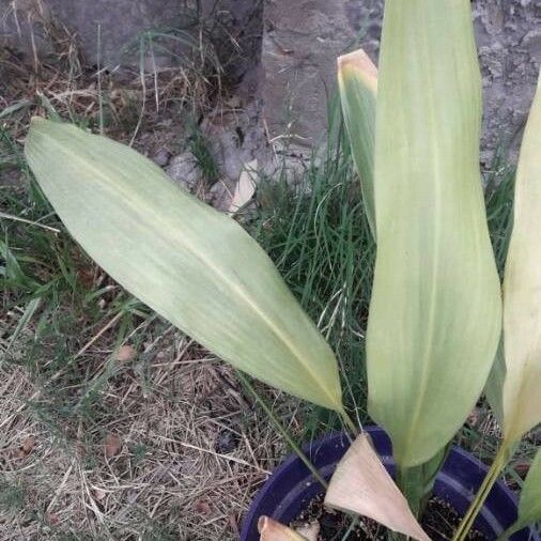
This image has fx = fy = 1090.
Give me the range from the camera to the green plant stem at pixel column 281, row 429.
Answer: Somewhere near 86.2 cm.
